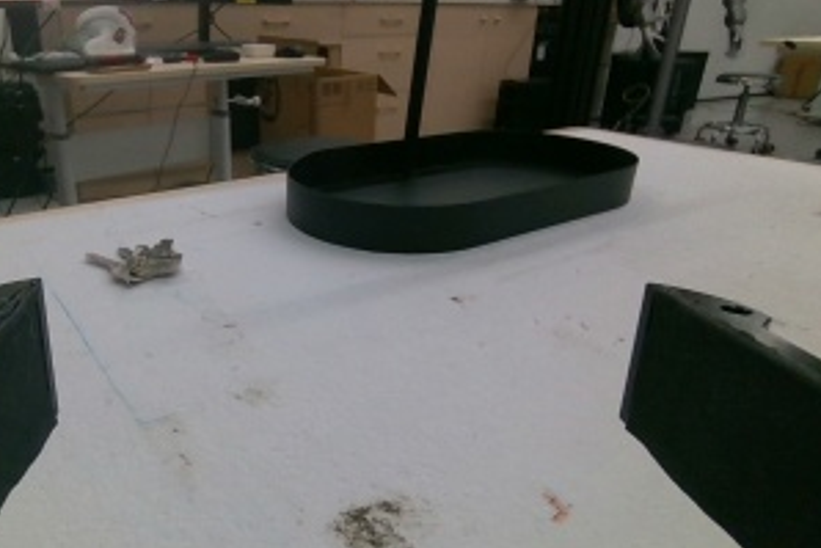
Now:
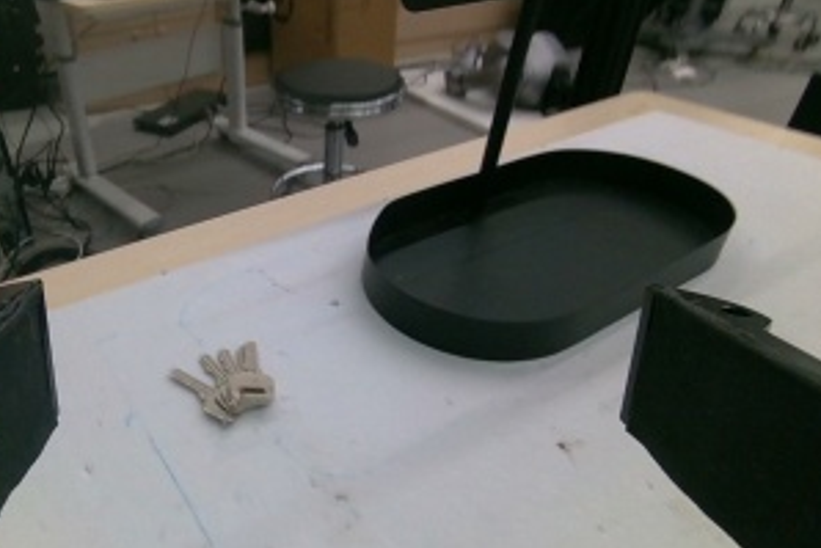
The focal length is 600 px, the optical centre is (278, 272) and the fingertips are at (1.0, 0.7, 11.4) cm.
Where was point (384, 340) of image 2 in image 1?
[298, 242]
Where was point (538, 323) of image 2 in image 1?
[444, 208]
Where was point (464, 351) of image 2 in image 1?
[374, 246]
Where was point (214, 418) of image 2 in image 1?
[119, 280]
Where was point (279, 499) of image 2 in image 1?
[168, 327]
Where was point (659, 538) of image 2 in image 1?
[539, 350]
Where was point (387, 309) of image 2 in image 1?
[303, 220]
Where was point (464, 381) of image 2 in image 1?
[369, 264]
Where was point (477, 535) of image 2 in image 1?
[359, 347]
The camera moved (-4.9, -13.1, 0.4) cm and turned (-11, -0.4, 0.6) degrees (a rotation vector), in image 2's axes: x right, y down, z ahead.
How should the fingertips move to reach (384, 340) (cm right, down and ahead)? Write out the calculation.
Match in image 1: (298, 242)
Lens distortion: small
Corrected for the turn = (298, 242) rotated by (11, 0.4, -0.6) degrees = (302, 124)
Shift in y = 124 - 340 = -216 px
Pixels from centre = 124 - 272 = -148 px
Depth = (focal length * move down - pixels from centre * move ahead) / shift = (600 * (-13.1) - (-148) * 0.4) / (-216) = (-7860 - (-59.2)) / (-216) = -7800.8 / (-216) = 36.1 cm
Right of the camera = (x - centre x) * depth / focal length = (384 - 278) * 36.1 / 600 = 6.4 cm
Down from the camera = (y - centre y) * depth / focal length = (340 - 272) * 36.1 / 600 = 4.1 cm
From the fingertips = (right, down, depth) - fingertips = (6.4, 4.1, 36.1) - (1.0, 0.7, 11.4) = (5.4, 3.4, 24.7) cm
Would closing now pinch that exact spot? no
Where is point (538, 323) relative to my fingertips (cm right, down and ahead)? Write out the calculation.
Match in image 1: (444, 208)
Lens distortion: small
Corrected for the turn = (444, 208) rotated by (11, 0.4, -0.6) degrees = (454, 85)
Shift in y = 85 - 323 = -238 px
Pixels from centre = 85 - 272 = -187 px
Depth = (focal length * move down - pixels from centre * move ahead) / shift = (600 * (-13.1) - (-187) * 0.4) / (-238) = (-7860 - (-74.8)) / (-238) = -7785.2 / (-238) = 32.7 cm
Right of the camera = (x - centre x) * depth / focal length = (538 - 278) * 32.7 / 600 = 14.2 cm
Down from the camera = (y - centre y) * depth / focal length = (323 - 272) * 32.7 / 600 = 2.8 cm
From the fingertips = (right, down, depth) - fingertips = (14.2, 2.8, 32.7) - (1.0, 0.7, 11.4) = (13.2, 2.1, 21.3) cm
Would closing now pinch that exact spot? no
